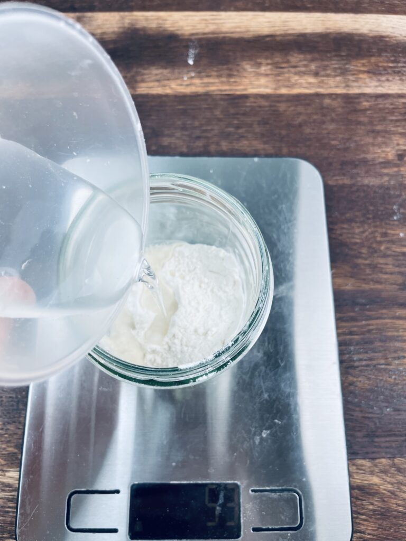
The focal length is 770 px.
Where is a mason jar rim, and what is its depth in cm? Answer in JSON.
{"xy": [240, 337], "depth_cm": 29.2}
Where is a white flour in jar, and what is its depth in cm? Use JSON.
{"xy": [185, 307], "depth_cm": 31.4}
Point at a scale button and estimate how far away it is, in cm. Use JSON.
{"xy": [92, 511], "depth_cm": 32.9}
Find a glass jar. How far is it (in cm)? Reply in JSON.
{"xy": [214, 229], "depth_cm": 34.2}
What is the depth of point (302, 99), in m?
0.376
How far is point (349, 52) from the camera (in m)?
0.382
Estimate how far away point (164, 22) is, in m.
0.381
